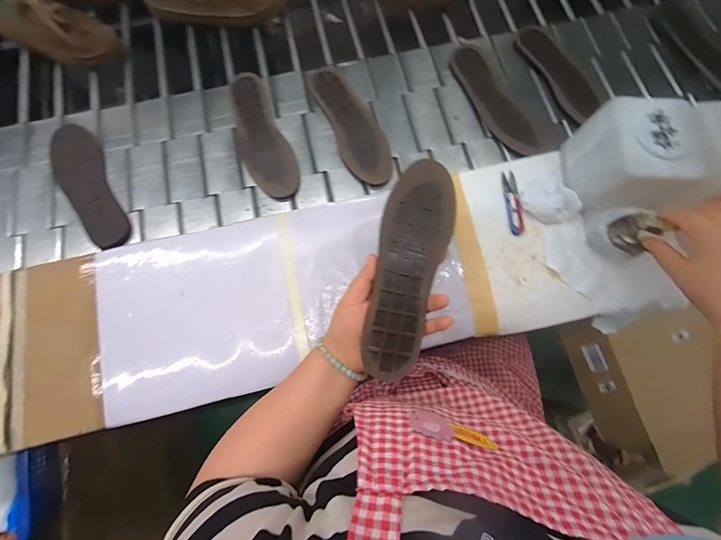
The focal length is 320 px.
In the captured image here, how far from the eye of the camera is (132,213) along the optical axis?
54.7 centimetres

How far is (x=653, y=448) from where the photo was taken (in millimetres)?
581

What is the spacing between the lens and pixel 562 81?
600mm

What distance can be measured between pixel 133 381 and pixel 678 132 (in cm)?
76.2

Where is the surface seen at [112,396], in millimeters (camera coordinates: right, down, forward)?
(-331, 169, 430)

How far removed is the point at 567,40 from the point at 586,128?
1.000ft

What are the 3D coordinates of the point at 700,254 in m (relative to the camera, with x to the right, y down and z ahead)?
(0.359, -0.016, 0.340)

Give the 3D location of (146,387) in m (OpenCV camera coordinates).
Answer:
(-0.284, 0.156, 0.427)

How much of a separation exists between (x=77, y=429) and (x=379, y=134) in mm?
627

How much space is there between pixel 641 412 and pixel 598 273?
328mm

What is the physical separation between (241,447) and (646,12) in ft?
3.394

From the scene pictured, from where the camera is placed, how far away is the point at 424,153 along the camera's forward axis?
1.884 feet

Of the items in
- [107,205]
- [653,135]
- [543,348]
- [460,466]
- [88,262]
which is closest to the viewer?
[460,466]

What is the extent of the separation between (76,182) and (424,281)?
0.595m

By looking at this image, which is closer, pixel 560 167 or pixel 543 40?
pixel 560 167

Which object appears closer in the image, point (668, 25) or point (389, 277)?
point (389, 277)

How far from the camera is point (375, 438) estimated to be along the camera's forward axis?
26.5cm

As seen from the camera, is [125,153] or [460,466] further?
[125,153]

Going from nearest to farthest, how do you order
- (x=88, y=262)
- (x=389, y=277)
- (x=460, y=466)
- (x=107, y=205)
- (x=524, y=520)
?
(x=524, y=520)
(x=460, y=466)
(x=389, y=277)
(x=88, y=262)
(x=107, y=205)

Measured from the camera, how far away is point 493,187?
0.496 m

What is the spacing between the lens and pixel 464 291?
463 mm

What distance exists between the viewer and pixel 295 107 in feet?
1.946

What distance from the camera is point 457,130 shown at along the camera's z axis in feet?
1.921
